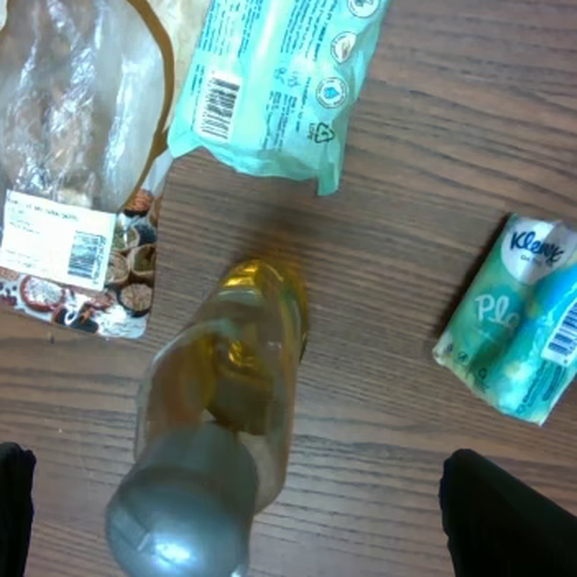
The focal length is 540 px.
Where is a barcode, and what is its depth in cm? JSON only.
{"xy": [224, 83], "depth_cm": 22.4}
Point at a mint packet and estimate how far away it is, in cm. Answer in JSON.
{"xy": [556, 280], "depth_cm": 20.0}
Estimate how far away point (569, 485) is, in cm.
26.4
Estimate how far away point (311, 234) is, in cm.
25.4
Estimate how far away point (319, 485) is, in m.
0.282
